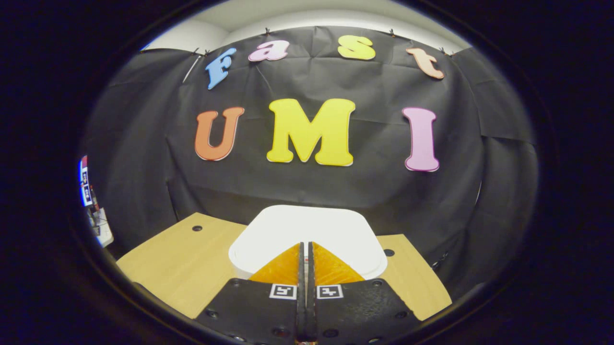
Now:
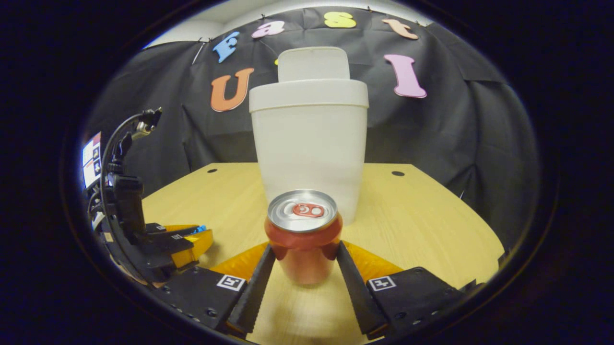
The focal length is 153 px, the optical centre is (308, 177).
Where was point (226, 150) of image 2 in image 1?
[211, 204]
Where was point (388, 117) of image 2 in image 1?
[391, 194]
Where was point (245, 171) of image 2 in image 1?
[232, 237]
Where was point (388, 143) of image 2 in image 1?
[384, 219]
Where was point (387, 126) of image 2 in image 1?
[388, 203]
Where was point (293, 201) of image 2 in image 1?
out of view
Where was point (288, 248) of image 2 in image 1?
out of view
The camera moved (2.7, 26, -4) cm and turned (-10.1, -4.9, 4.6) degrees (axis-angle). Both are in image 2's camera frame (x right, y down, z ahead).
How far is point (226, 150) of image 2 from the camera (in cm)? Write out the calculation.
Same point in image 1: (211, 204)
Lens distortion: too large to triangulate
Depth ≈ 80.4 cm
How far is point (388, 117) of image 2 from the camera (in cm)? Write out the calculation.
Same point in image 1: (391, 194)
Lens distortion: too large to triangulate
Depth ≈ 57.4 cm
